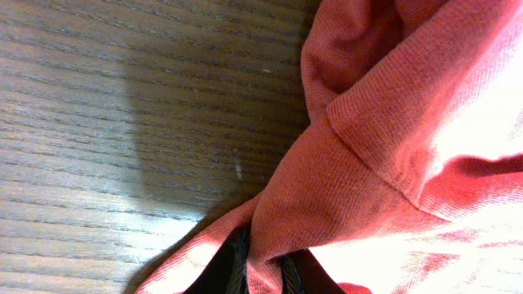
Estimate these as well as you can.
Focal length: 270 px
The straight-line distance between the gripper tips and the red cloth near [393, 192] is 0.048 m.
